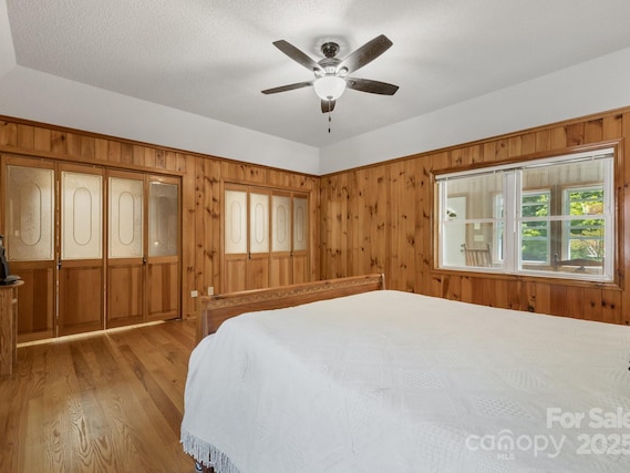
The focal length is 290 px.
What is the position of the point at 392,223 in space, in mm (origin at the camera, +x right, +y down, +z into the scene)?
(1113, -191, 4266)

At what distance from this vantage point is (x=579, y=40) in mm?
2428

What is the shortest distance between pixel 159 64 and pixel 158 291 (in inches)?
105

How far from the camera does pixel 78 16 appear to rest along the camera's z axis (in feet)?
6.78

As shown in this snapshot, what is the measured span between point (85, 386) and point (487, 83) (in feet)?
15.0

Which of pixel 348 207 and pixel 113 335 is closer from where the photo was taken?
pixel 113 335

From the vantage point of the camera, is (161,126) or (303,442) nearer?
(303,442)

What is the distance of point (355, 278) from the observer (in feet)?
8.81

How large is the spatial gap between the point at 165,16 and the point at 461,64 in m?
2.51

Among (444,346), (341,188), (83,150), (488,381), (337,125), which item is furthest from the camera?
(341,188)

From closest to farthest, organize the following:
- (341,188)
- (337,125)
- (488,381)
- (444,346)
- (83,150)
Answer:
1. (488,381)
2. (444,346)
3. (83,150)
4. (337,125)
5. (341,188)

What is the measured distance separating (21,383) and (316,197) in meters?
4.45

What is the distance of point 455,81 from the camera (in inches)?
119

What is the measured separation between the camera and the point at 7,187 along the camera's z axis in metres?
2.88

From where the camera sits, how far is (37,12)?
2032 millimetres

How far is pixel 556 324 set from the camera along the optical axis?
63.9 inches

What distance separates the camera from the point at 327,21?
215 cm

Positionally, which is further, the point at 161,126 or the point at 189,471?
the point at 161,126

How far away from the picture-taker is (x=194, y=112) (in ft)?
12.3

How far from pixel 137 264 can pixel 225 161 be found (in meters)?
1.86

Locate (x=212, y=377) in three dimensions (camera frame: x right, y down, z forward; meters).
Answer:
(-0.53, 0.72, 1.49)

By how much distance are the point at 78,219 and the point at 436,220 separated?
430 cm

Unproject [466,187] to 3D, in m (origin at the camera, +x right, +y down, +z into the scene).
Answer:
(1.86, -0.60, 3.66)
